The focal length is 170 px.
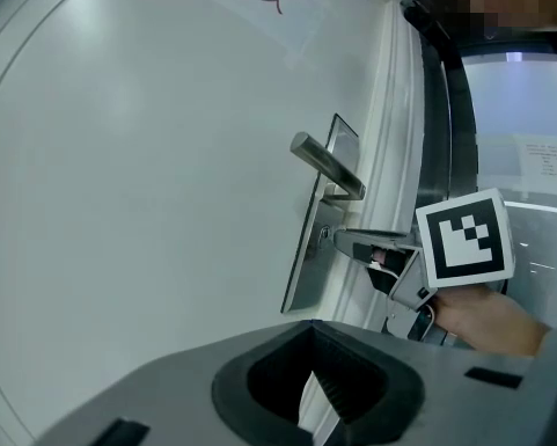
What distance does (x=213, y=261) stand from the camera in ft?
0.616

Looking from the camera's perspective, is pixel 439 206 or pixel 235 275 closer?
pixel 439 206

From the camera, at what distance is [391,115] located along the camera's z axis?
11.67 inches

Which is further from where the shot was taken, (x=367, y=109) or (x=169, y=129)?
(x=367, y=109)

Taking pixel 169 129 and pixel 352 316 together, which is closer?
pixel 169 129

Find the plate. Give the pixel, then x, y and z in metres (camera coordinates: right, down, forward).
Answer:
(314,238), at (0.052, 0.022, 0.249)

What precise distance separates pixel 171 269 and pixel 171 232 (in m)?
0.038

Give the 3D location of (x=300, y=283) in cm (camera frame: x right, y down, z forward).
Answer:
(3.1, 8.9, 24.5)

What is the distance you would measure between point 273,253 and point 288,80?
0.237 meters

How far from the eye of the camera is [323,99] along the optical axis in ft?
0.796

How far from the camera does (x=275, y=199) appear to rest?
0.221 metres

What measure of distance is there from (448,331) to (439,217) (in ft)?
0.408

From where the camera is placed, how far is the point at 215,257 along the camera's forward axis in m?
0.189

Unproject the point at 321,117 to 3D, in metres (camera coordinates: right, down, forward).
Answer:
(0.061, -0.164, 0.245)

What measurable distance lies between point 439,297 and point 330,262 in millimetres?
171

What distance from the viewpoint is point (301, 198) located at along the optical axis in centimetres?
24.2

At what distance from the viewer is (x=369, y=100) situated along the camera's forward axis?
0.308 meters

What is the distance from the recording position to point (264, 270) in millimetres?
221
